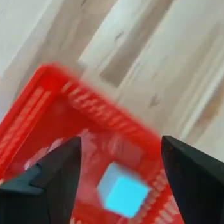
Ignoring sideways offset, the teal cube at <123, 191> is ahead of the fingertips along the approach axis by 3.8 cm.
